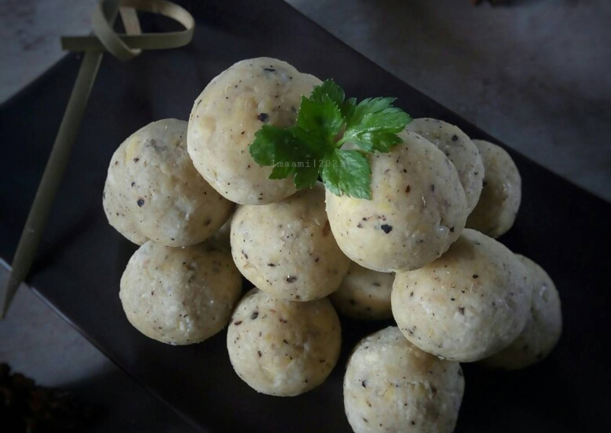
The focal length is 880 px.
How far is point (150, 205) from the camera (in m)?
0.21
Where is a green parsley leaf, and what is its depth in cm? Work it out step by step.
Pixel: (327, 140)
Edges: (256, 161), (410, 118)
Size in the image = √((410 - 256)² + (161 - 118)²) = 160 px
Physical size ≈ 3.4 cm
Distance from the camera = focal length · physical size / size in the image = 880 · 3.4 / 160 = 18.7 cm
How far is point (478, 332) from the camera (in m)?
0.20
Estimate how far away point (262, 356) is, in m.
0.21
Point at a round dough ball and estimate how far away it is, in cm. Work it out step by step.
Pixel: (241, 123)
Edges: (222, 194), (267, 57)
Size in the image = √((267 - 222)² + (194 - 57)²) = 144 px
Physical size ≈ 3.1 cm
Distance from the camera = focal length · physical size / size in the image = 880 · 3.1 / 144 = 18.9 cm
